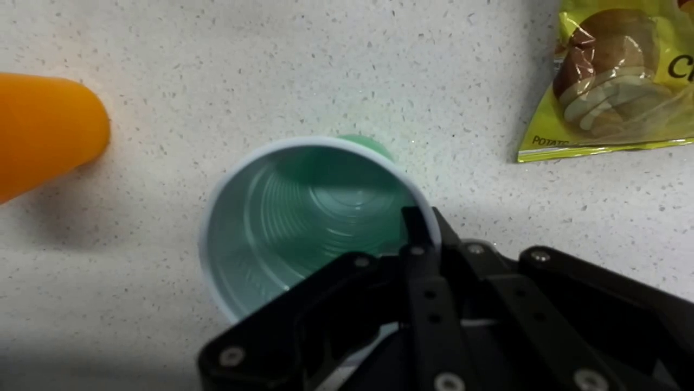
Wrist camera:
The surface at [331, 161]: less than 9 cm from camera? Answer yes or no.
No.

The green cup @ [308, 222]: less than 53 cm from camera? Answer yes or no.
Yes.

The surface at [270, 208]: less than 10 cm from camera? Answer yes or no.
No.

The surface at [466, 159]: less than 50 cm from camera? Answer yes or no.
Yes.

The surface at [155, 157]: less than 50 cm from camera? Answer yes or no.
Yes.

The surface at [446, 120]: less than 50 cm from camera? Answer yes or no.
Yes.

